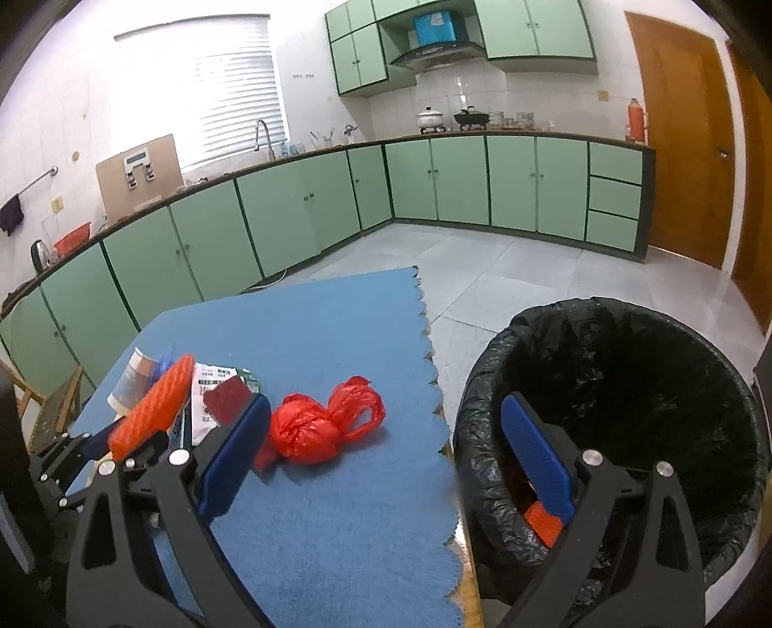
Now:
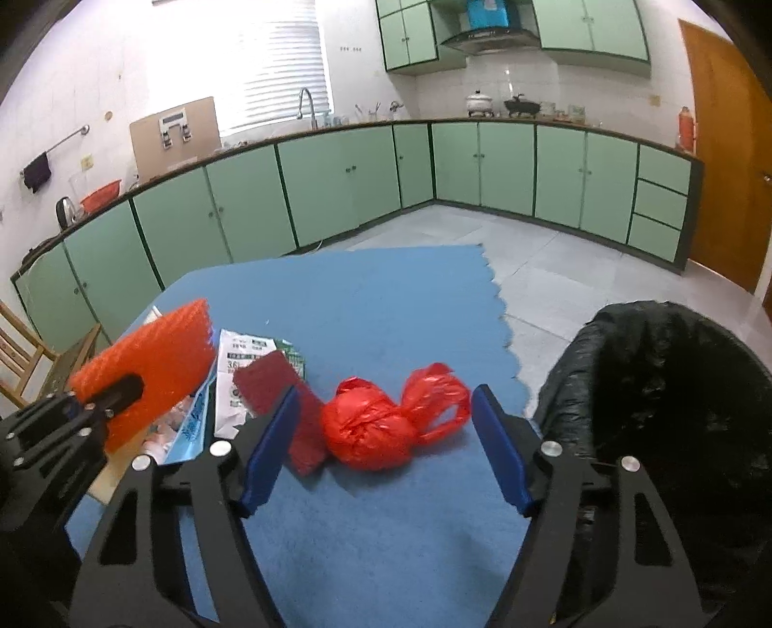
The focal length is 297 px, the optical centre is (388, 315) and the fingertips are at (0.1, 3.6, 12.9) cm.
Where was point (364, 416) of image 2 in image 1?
[297, 420]
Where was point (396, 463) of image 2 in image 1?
[327, 457]
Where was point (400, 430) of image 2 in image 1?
[326, 430]
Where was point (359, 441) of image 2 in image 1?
[295, 440]
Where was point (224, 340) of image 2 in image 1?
[196, 371]
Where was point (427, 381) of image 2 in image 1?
[345, 390]
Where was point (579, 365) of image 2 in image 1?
[485, 368]
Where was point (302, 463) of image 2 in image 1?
[258, 462]
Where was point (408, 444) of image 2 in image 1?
[334, 441]
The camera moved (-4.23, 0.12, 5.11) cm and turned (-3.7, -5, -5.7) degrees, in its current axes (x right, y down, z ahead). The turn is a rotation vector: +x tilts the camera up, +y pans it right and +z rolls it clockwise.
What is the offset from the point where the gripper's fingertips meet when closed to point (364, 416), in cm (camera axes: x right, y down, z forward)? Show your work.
Match in image 1: (297, 420)
Lens distortion: too large to triangulate
Depth ~ 16.5 cm
Right of the camera ~ -1.3 cm
Down from the camera ~ 5.8 cm
From the fingertips = (right, down, depth) - fingertips = (-1.3, 5.8, 16.5) - (0.1, 3.6, 12.9) = (-1.4, 2.2, 3.6) cm
Between the fingers? no
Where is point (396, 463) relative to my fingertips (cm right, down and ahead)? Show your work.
Match in image 1: (327, 457)
Lens distortion: too large to triangulate
Depth ~ 16.5 cm
Right of the camera ~ 0.5 cm
Down from the camera ~ 9.0 cm
From the fingertips = (right, down, depth) - fingertips = (0.5, 9.0, 16.5) - (0.1, 3.6, 12.9) = (0.4, 5.4, 3.6) cm
Between the fingers? no
